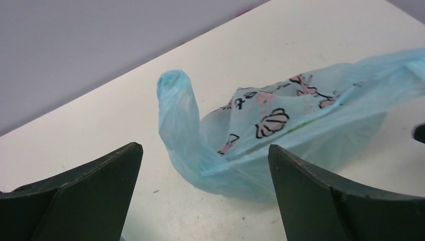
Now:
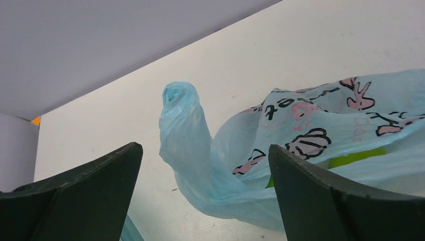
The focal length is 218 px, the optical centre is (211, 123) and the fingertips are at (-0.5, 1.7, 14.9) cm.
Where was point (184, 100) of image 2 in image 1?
[179, 81]
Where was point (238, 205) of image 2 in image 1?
[224, 173]
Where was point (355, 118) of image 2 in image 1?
[303, 98]
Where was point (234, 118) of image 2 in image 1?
[206, 117]
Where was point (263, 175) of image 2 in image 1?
[240, 152]
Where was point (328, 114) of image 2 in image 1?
[284, 97]
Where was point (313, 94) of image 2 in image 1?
[270, 89]
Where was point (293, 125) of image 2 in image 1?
[259, 110]
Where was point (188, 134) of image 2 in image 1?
[183, 109]
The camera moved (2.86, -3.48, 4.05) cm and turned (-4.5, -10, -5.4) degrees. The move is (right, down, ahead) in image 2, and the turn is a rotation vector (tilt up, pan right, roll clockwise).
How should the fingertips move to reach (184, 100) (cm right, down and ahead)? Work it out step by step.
Same point in image 1: (179, 81)
Lens distortion: small
Without the rotation = (179, 81) rotated by (4.5, 10, 5.4) degrees = (222, 62)
Disparity in x = 222 - 184 = 38 px
Pixels from centre = 222 - 211 = 11 px
Depth = (focal length * move right - pixels from centre * move ahead) / disparity = (218 * 2.86 - 11 * 4.05) / 38 = (623.48 - 44.55) / 38 = 578.93 / 38 = 15.2 cm
Right of the camera = (x - centre x) * depth / focal length = (184 - 211) * 15.2 / 218 = -1.9 cm
Down from the camera = (y - centre y) * depth / focal length = (100 - 123) * 15.2 / 218 = -1.6 cm
From the fingertips = (right, down, depth) - fingertips = (-1.9, -1.6, 15.2) - (-0.5, 1.7, 14.9) = (-1.4, -3.3, 0.3) cm
If I closed now, would that point be between the fingertips? no
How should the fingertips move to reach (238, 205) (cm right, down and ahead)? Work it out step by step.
Same point in image 1: (224, 173)
Lens distortion: small
Without the rotation = (224, 173) rotated by (4.5, 10, 5.4) degrees = (258, 159)
Disparity in y = 159 - 205 = -46 px
Pixels from centre = 159 - 123 = 36 px
Depth = (focal length * move down - pixels from centre * move ahead) / disparity = (218 * (-3.48) - 36 * 4.05) / (-46) = (-758.64 - 145.8) / (-46) = -904.44 / (-46) = 19.7 cm
Right of the camera = (x - centre x) * depth / focal length = (238 - 211) * 19.7 / 218 = 2.4 cm
Down from the camera = (y - centre y) * depth / focal length = (205 - 123) * 19.7 / 218 = 7.4 cm
From the fingertips = (right, down, depth) - fingertips = (2.4, 7.4, 19.7) - (-0.5, 1.7, 14.9) = (2.9, 5.7, 4.8) cm
If I closed now, would that point be between the fingertips? no
